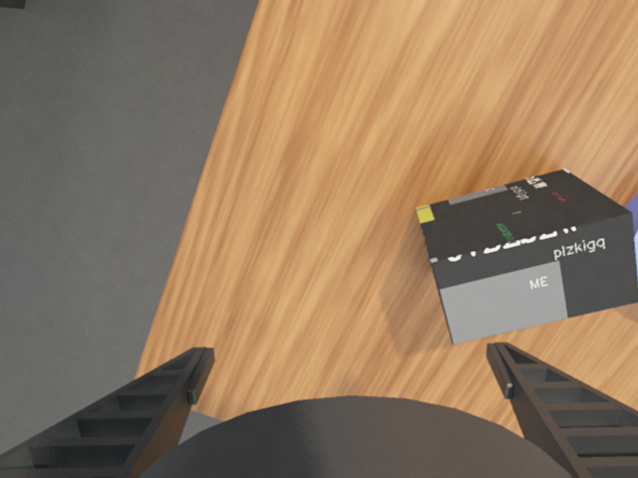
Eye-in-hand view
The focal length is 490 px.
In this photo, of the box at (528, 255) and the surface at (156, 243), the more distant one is the surface at (156, 243).
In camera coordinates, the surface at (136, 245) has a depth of 5 feet.
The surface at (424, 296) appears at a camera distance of 1 foot.
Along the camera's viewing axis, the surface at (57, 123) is 4 feet out.
